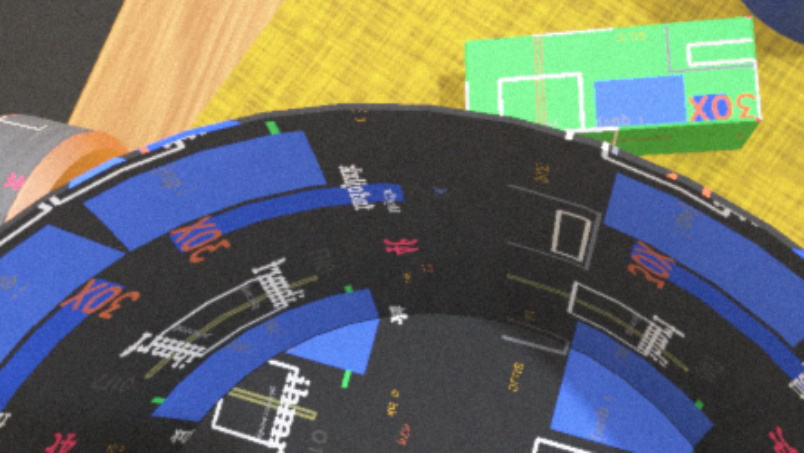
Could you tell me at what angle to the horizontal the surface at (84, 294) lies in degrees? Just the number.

81

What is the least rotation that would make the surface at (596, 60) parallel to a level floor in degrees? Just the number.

0

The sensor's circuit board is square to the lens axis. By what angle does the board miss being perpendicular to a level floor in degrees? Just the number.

76

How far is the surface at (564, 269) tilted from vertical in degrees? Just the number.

10

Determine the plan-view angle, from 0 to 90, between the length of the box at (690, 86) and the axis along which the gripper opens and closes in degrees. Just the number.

2

